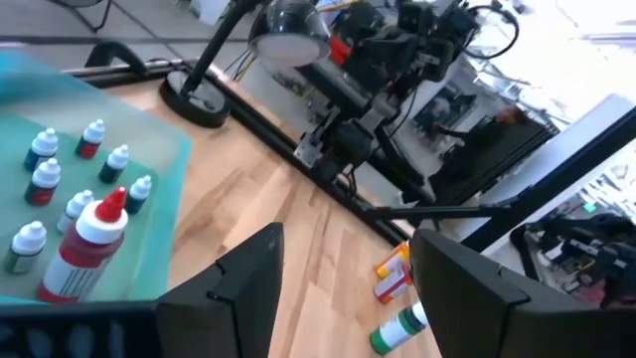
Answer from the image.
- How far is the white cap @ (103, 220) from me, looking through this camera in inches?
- roughly 8in
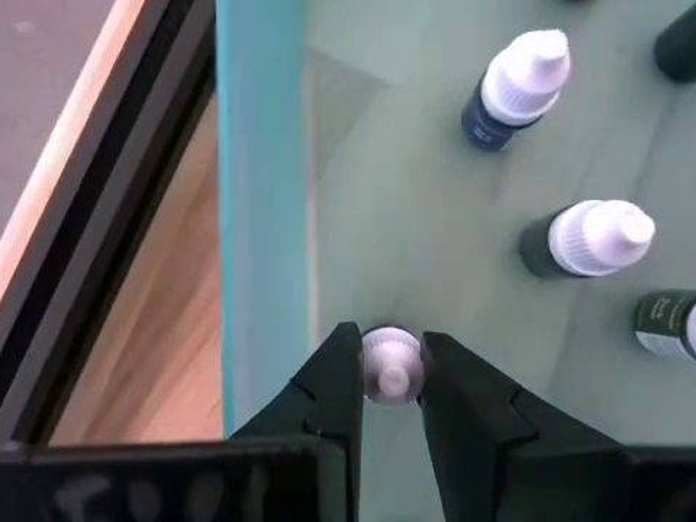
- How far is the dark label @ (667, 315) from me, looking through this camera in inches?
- roughly 5in
